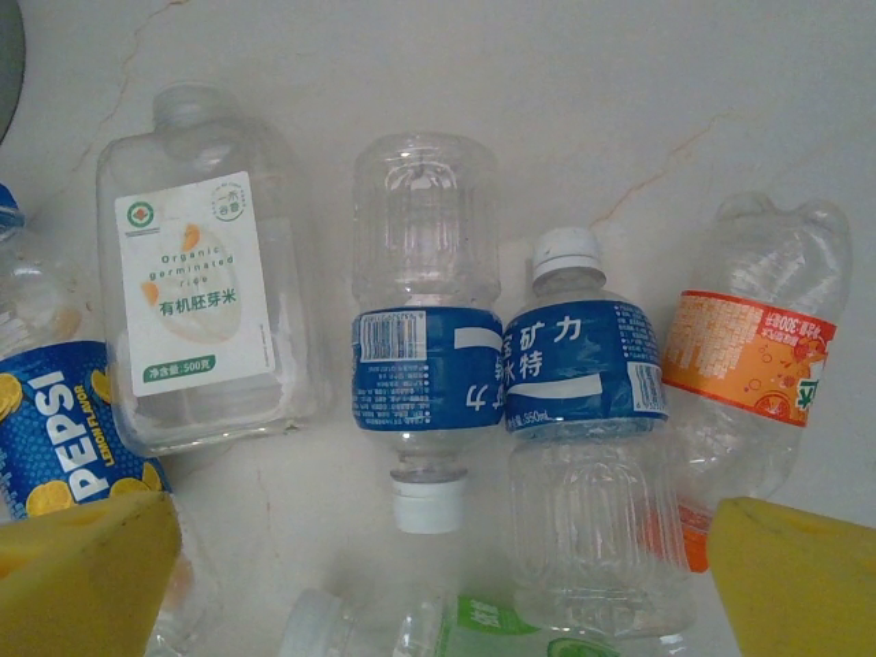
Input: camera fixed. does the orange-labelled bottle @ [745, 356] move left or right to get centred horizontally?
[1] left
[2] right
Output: 1
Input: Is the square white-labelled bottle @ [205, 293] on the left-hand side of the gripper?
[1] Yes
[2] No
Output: 1
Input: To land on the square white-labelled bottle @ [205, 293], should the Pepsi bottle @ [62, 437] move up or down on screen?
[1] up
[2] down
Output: 1
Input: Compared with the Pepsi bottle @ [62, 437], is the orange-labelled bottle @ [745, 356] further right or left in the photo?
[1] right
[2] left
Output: 1
